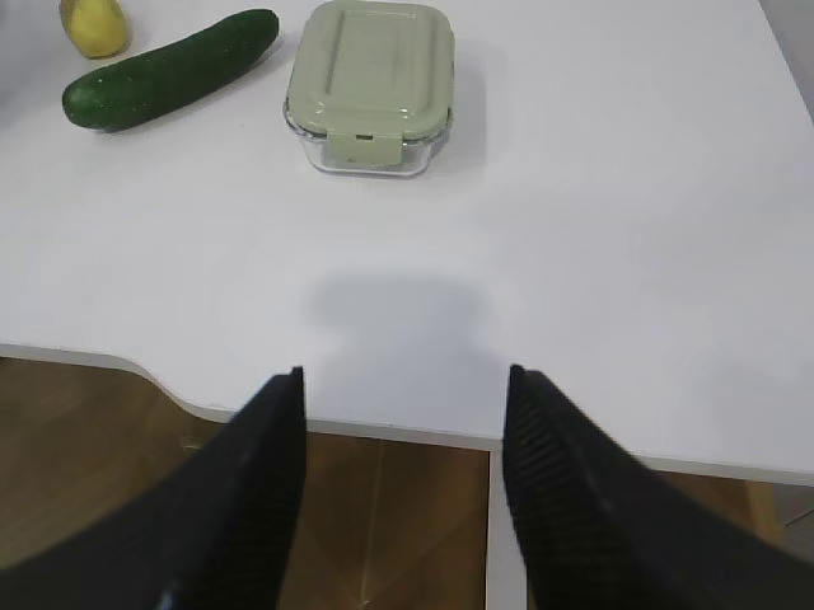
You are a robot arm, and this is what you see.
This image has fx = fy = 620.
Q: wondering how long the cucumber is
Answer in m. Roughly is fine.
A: approx. 0.17 m
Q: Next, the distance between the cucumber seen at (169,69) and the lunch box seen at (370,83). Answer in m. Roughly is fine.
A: approx. 0.15 m
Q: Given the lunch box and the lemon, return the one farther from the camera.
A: the lemon
